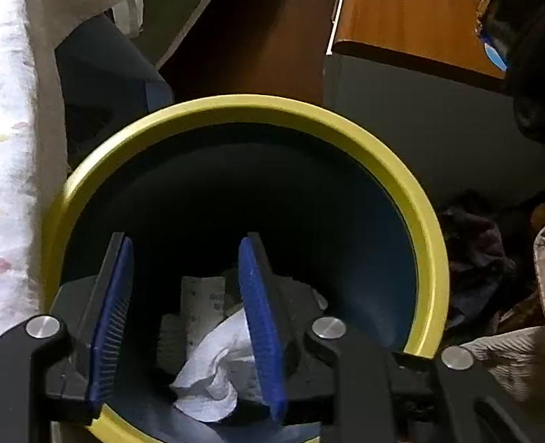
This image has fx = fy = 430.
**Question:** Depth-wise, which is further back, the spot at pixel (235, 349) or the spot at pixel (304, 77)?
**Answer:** the spot at pixel (304, 77)

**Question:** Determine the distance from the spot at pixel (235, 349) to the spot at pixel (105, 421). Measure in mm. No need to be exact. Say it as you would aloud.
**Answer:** one hundred fifty-seven millimetres

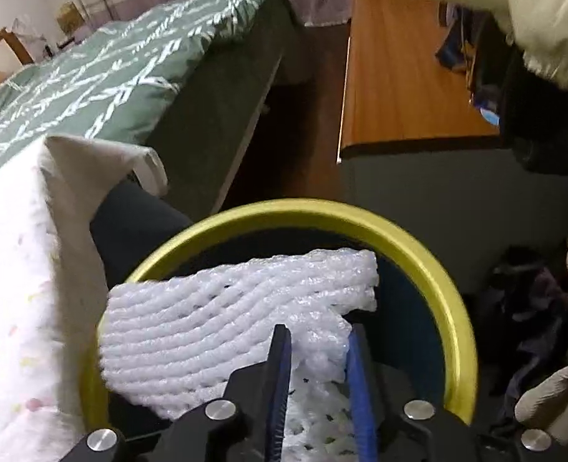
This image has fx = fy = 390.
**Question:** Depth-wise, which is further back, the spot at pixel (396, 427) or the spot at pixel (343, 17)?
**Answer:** the spot at pixel (343, 17)

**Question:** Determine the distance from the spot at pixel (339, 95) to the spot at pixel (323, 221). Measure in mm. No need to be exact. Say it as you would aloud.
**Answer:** one thousand seven hundred thirty-seven millimetres

